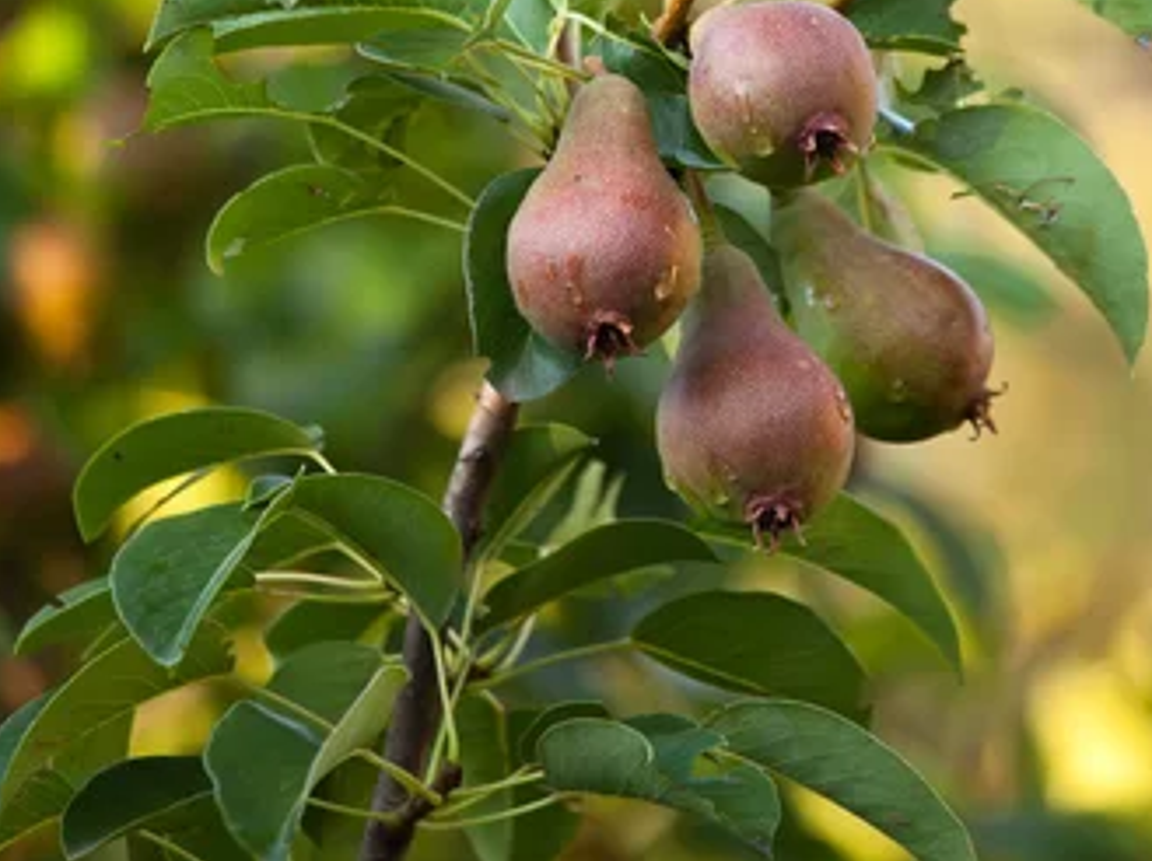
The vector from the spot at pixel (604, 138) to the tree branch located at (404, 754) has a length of 0.17 m.
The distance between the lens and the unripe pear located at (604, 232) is 0.88 m.
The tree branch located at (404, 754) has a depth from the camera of 0.97 m.
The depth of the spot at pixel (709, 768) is 0.95 m.
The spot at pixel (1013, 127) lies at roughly 0.98 m from the camera.
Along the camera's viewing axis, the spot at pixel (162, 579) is 0.92 m out.
